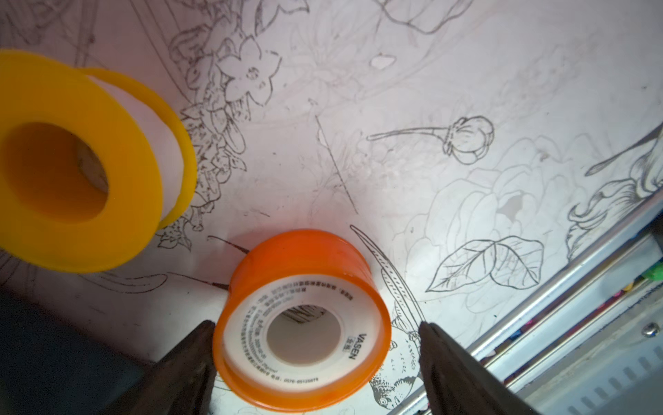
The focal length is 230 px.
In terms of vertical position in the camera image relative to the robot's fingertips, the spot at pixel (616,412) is further down.
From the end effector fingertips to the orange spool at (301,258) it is 3 centimeters.
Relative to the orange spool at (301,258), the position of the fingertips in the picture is lower.
